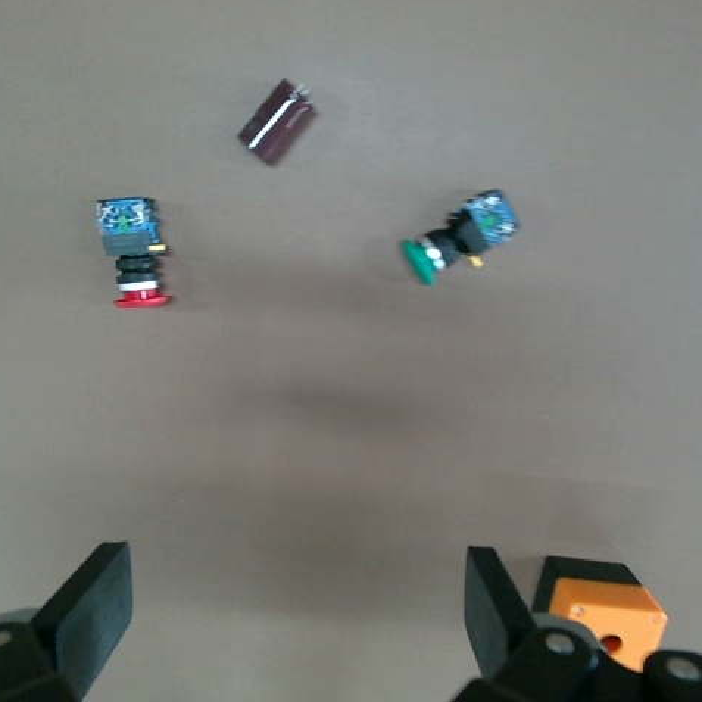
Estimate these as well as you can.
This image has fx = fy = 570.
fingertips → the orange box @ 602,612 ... 39 cm
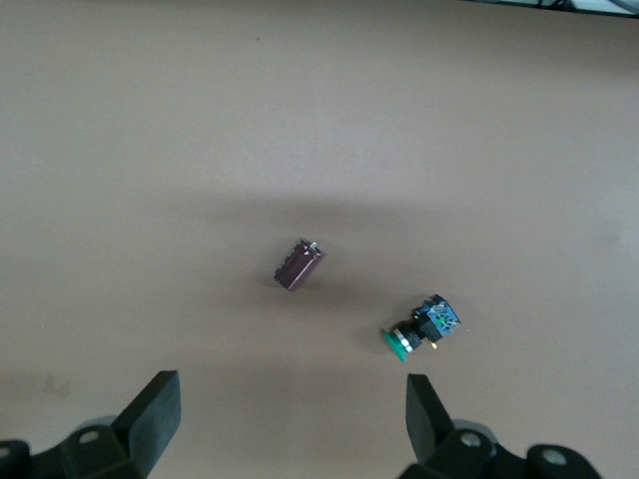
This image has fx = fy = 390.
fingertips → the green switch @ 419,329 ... 29 cm
